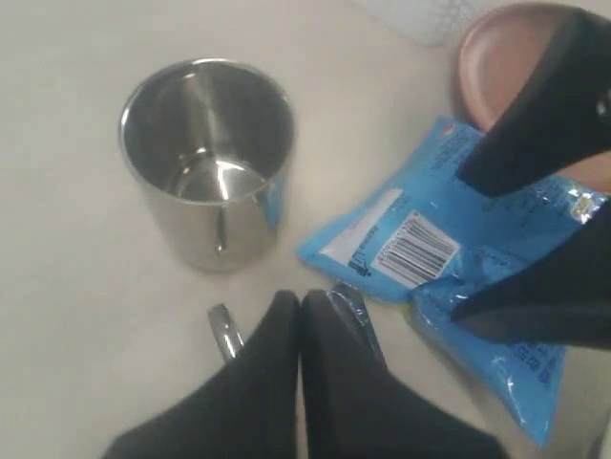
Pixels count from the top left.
Along whichever side is longest, how long is the cup seen at (210, 163)?
Probably 9.4 centimeters.
How far does the camera sit from the fork handle seen at (347, 301)?
The depth is 22.8 centimeters.
how wide the cup seen at (210, 163) is?
I'd estimate 6.2 centimeters.
Taking depth into account, what's the distance between the knife handle seen at (221, 330) and the cup seen at (210, 163)?
I get 8.2 centimeters.
